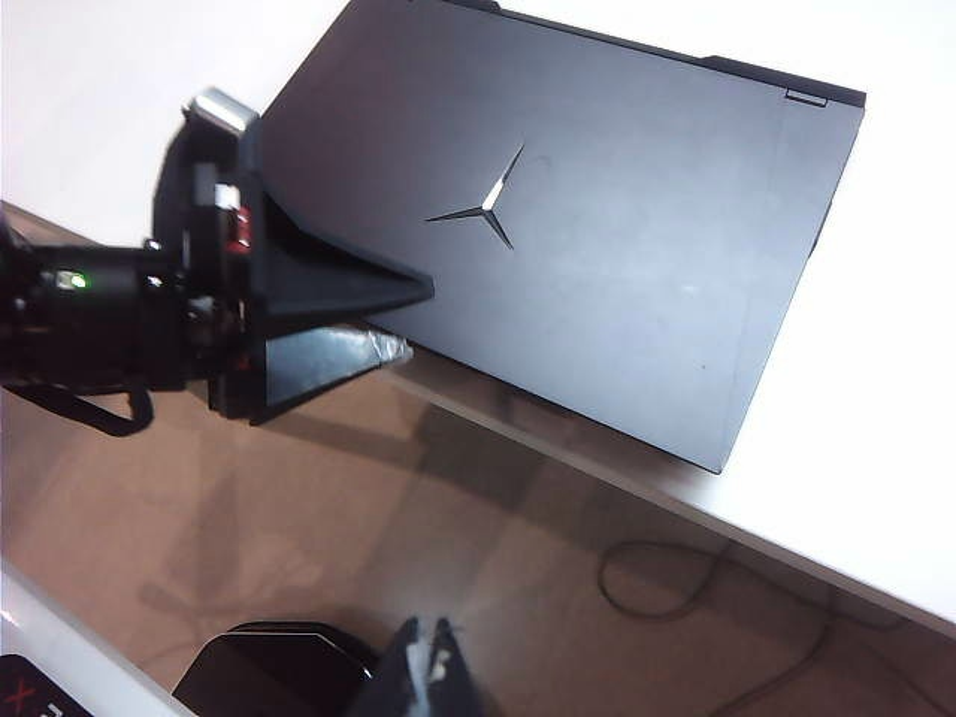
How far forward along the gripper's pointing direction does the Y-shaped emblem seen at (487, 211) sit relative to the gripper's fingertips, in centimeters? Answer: 33.6
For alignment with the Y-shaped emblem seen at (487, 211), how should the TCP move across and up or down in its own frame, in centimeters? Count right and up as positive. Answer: (0.3, -5.9)
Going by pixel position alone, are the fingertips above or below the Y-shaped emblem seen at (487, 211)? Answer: below
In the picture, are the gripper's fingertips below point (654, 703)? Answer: no
